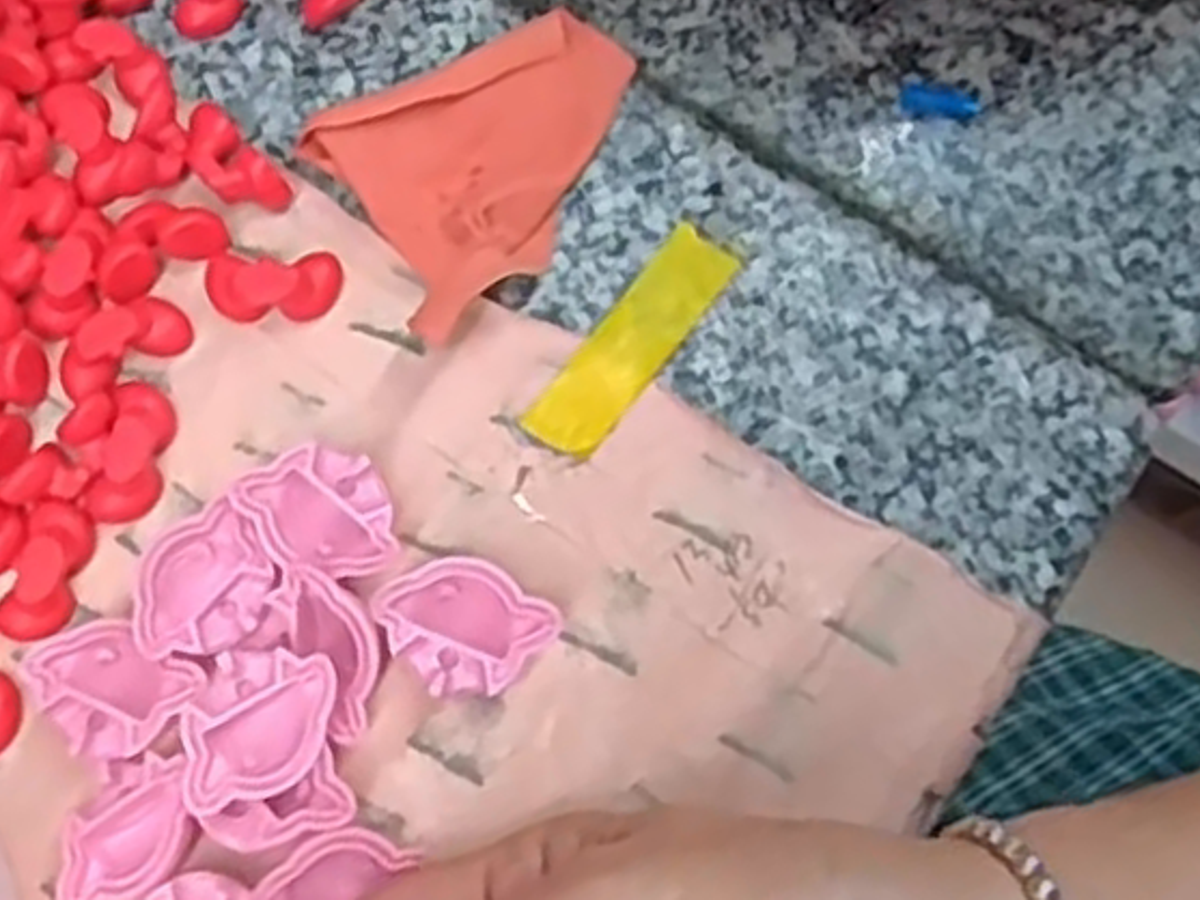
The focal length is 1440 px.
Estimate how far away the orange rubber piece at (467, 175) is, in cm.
33.2
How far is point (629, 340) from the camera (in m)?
0.331
